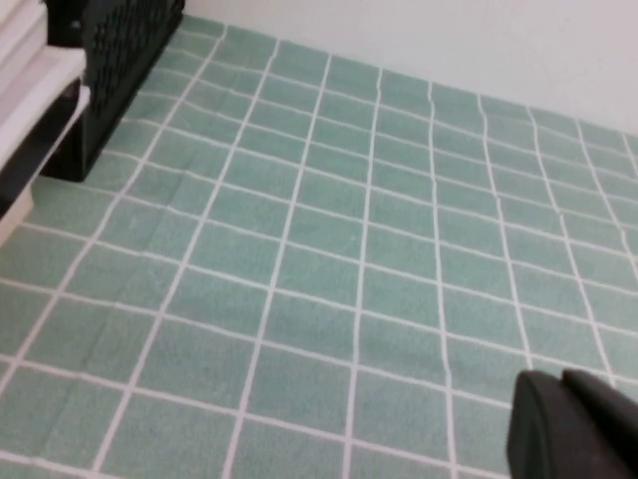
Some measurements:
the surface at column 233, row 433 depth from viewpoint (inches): 9.9
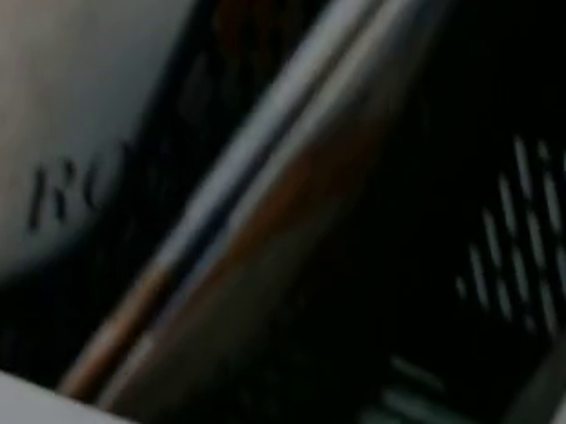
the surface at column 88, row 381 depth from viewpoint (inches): 12.6
